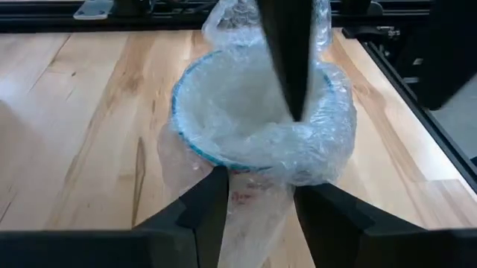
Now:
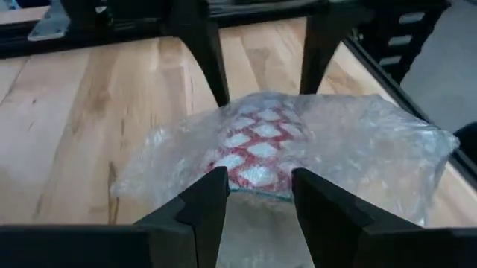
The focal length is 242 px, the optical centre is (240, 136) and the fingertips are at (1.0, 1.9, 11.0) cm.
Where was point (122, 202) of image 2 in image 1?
[147, 174]
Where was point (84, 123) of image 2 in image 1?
[118, 99]
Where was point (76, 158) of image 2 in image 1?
[108, 129]
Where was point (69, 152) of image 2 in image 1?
[102, 123]
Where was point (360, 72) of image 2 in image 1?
[384, 85]
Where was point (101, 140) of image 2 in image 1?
[133, 116]
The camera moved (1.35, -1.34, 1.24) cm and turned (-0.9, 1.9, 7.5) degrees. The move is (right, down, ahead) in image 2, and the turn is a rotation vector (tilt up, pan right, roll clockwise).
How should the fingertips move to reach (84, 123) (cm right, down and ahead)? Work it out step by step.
Same point in image 1: (118, 99)
Lens distortion: small
Without the rotation = (118, 99) rotated by (0.9, -1.9, -7.5) degrees = (103, 112)
Parallax in x = 103 - 84 = 19 px
Pixels from centre = 103 - 240 = -137 px
Depth = (focal length * move right - pixels from centre * move ahead) / parallax = (242 * 1.35 - (-137) * 1.24) / 19 = (326.7 - (-169.88)) / 19 = 496.58 / 19 = 26.1 cm
Right of the camera ≈ -17.0 cm
Down from the camera ≈ -1.5 cm
Offset = (right, down, depth) - fingertips = (-17.0, -1.5, 26.1) - (1.0, 1.9, 11.0) = (-18.0, -3.4, 15.1) cm
Would the fingertips close on that exact spot? no
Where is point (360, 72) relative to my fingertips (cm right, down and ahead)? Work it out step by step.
Same point in image 1: (384, 85)
Lens distortion: small
Without the rotation = (384, 85) rotated by (0.9, -1.9, -7.5) degrees = (366, 64)
Parallax in y = 64 - 72 = -8 px, too small to triangulate
Depth by eye ≈ 27.8 cm
Right of the camera ≈ 13.9 cm
Down from the camera ≈ -7.5 cm
Offset = (right, down, depth) - fingertips = (13.9, -7.5, 27.8) - (1.0, 1.9, 11.0) = (12.9, -9.4, 16.8) cm
Would the fingertips close on that exact spot? no
